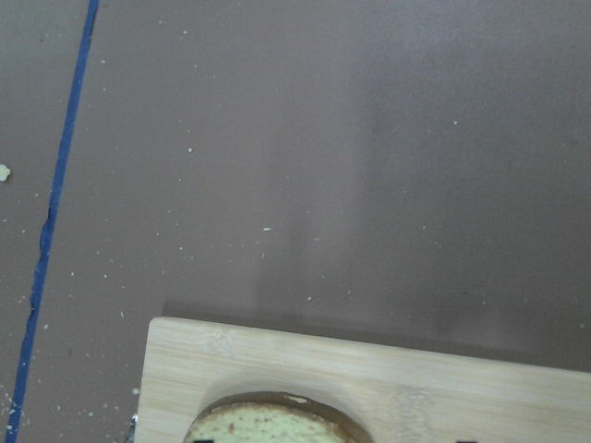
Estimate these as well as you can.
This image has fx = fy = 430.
Prompt: I need to know: is the spot at (169, 182) nearer the camera than the spot at (257, 335) is?
A) No
B) Yes
Response: A

Prompt: I need to know: is the spot at (549, 72) over 0.1 meters from the camera?
A) Yes
B) No
Response: A

Prompt: Any idea how far the spot at (549, 72) is from the spot at (145, 129)?
A) 0.45 meters
B) 0.26 meters
Response: B

Prompt: What's the depth to the spot at (257, 123)?
A) 0.16 meters
B) 0.29 meters
Response: B

